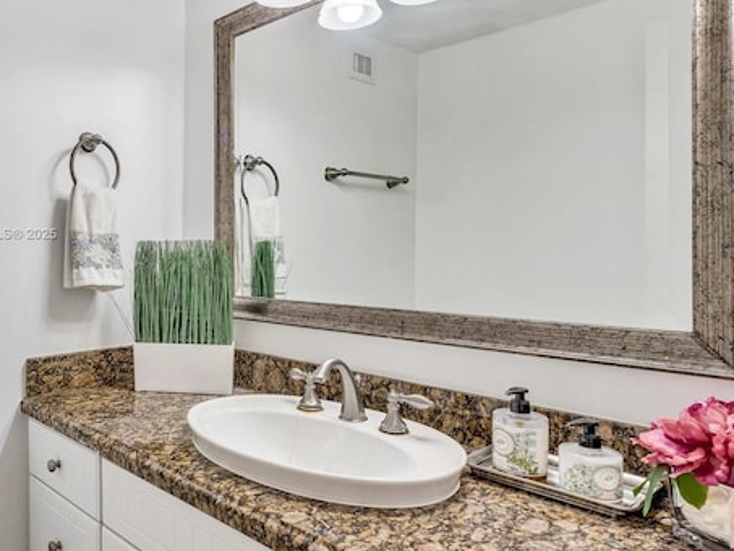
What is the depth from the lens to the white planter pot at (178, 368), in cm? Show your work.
Opposite edges: (133, 367), (233, 370)
Actual size across the view ≈ 28.3 cm
Apparent size = √((233 − 133)² + (370 − 367)²) = 100 px
Focal length ≈ 610 px
Distance from the camera = focal length × actual size ÷ apparent size = 610 × 28.3 ÷ 100 = 172.6 cm
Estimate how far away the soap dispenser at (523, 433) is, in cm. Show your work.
Opposite edges: (520, 386), (519, 476)
Actual size across the view ≈ 15.7 cm
Apparent size = √((520 − 519)² + (476 − 386)²) = 90 px
Distance from the camera = focal length × actual size ÷ apparent size = 610 × 15.7 ÷ 90 = 106.4 cm
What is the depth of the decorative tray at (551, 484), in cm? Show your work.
Opposite edges: (468, 456), (642, 501)
Actual size across the view ≈ 29.7 cm
Apparent size = √((642 − 468)² + (501 − 456)²) = 180 px
Distance from the camera = focal length × actual size ÷ apparent size = 610 × 29.7 ÷ 180 = 100.7 cm
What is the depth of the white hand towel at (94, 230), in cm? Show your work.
Opposite edges: (96, 186), (94, 288)
Actual size across the view ≈ 29.7 cm
Apparent size = √((96 − 94)² + (288 − 186)²) = 102 px
Distance from the camera = focal length × actual size ÷ apparent size = 610 × 29.7 ÷ 102 = 177.6 cm
